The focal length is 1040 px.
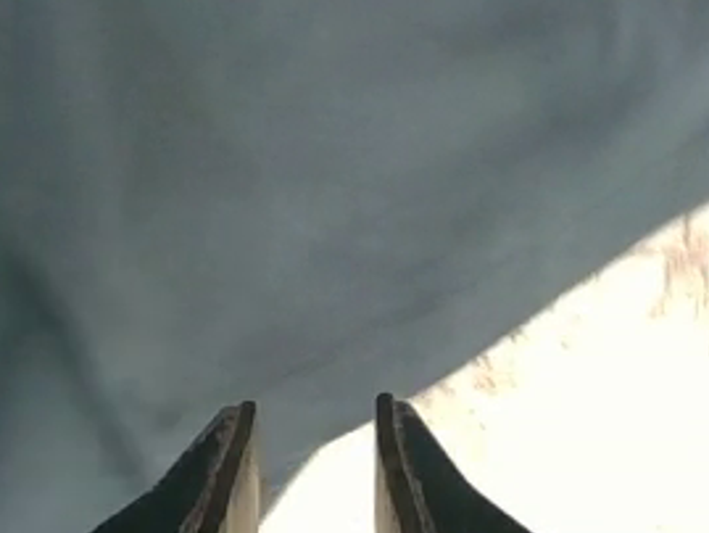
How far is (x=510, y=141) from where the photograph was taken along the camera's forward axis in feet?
0.846

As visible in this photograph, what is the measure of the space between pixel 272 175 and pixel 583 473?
0.135 meters

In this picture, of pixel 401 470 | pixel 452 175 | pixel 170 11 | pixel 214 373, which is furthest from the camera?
pixel 452 175

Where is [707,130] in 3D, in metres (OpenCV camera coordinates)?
(0.100, -0.038, 0.296)

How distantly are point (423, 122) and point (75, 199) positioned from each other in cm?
8.5

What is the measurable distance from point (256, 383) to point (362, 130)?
0.062m

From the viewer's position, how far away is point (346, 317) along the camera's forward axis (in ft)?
0.794

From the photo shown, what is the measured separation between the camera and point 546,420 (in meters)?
0.285

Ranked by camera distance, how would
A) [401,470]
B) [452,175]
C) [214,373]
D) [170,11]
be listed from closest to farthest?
[401,470], [170,11], [214,373], [452,175]

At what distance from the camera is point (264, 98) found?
0.726ft

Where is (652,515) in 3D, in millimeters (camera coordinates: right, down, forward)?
(91, 76, 315)

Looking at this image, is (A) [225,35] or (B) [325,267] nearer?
(A) [225,35]

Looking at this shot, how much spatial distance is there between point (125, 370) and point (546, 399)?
12.3 centimetres

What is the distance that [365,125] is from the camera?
0.235 m

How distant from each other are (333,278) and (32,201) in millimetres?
72

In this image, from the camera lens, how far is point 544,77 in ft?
0.855

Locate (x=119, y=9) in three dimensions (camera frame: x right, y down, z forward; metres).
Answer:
(-0.045, -0.049, 0.199)

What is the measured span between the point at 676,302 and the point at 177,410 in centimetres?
15.5

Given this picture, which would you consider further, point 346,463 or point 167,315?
point 346,463

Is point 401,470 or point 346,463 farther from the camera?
point 346,463

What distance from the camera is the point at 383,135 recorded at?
238 millimetres

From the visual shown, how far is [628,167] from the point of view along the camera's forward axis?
0.282 metres

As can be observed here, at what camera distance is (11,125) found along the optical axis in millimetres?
188
